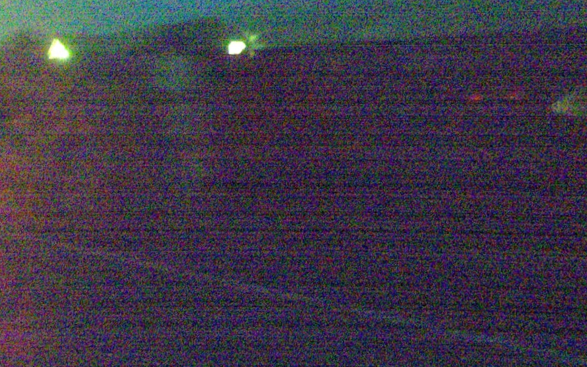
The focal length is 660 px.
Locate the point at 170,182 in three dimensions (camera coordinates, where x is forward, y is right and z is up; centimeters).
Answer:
(774, -145, 1)

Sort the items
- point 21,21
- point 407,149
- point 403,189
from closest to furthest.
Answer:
point 403,189 → point 407,149 → point 21,21

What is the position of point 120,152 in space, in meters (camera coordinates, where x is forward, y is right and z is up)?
(9.78, -2.62, 0.45)

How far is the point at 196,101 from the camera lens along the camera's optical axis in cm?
882

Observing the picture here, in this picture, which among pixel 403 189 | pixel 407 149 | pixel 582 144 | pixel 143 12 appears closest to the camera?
pixel 582 144

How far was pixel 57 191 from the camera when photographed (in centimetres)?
1077

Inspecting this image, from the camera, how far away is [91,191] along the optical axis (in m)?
10.3

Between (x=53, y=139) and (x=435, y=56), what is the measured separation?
22.7 ft

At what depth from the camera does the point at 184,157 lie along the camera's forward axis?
905cm

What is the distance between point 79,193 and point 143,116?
5.84ft

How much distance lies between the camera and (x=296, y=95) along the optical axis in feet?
26.0

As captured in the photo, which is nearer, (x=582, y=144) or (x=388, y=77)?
(x=582, y=144)

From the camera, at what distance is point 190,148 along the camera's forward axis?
29.4ft

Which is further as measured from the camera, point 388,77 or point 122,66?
point 122,66

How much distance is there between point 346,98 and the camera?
24.6 feet

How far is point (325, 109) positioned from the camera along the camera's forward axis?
7.66 metres

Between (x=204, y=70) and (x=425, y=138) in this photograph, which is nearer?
(x=425, y=138)

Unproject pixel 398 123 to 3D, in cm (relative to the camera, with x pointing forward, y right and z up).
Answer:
(710, 110, 63)

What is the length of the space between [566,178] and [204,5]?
190 inches

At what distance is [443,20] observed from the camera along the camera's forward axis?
6719 mm

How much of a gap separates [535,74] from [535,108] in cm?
31

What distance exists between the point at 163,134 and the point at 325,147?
267cm

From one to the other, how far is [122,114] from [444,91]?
499 centimetres
